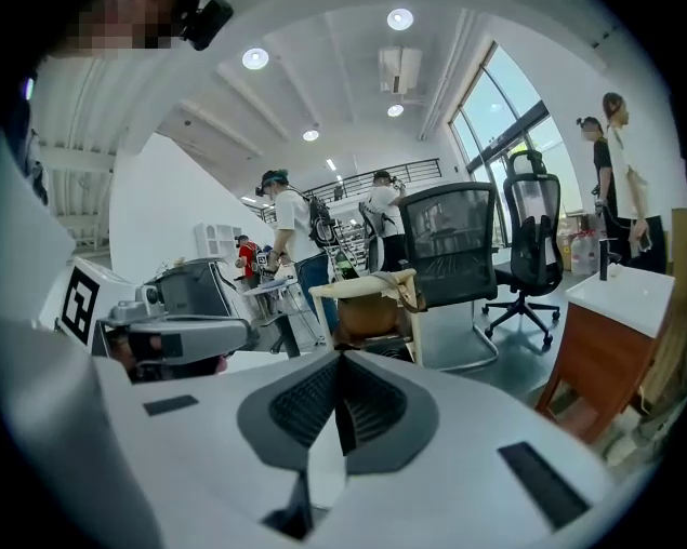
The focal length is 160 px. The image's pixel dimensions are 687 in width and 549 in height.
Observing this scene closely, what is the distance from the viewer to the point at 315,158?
4.886 meters

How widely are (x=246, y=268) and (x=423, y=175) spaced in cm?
610.9

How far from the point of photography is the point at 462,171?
3748 mm

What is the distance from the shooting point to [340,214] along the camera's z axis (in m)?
5.736

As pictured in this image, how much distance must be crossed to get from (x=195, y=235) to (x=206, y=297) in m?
1.918

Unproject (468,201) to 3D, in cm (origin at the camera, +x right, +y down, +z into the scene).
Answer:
(57.8, -33.3, 60.1)

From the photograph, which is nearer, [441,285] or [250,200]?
[441,285]

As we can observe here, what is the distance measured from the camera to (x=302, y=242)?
108.2cm

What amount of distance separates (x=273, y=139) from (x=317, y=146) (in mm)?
1485

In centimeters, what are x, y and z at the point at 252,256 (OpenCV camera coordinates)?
(-162.6, -31.6, 268.2)

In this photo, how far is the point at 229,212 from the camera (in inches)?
121.27

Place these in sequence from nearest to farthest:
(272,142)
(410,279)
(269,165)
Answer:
(410,279)
(272,142)
(269,165)

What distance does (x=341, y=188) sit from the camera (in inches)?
219.31

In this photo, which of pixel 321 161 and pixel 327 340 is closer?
pixel 327 340

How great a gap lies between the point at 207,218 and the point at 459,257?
3.736m

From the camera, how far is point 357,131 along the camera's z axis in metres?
4.349

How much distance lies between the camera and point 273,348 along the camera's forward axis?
1.254 ft

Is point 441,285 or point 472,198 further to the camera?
point 441,285

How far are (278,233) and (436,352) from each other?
1.335m

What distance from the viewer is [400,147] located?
182.16 inches

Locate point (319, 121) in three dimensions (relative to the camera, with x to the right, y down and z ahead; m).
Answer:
(-0.745, -4.817, 3.939)

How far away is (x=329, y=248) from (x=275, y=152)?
5626mm

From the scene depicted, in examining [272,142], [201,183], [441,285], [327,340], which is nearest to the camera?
[327,340]
